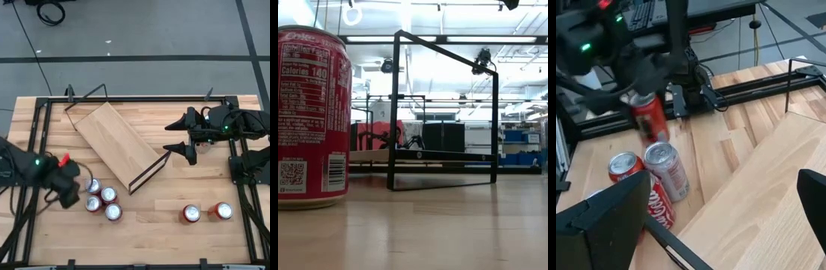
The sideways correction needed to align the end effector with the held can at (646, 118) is 12.1 centimetres to the left.
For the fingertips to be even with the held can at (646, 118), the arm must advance 34.8 centimetres.
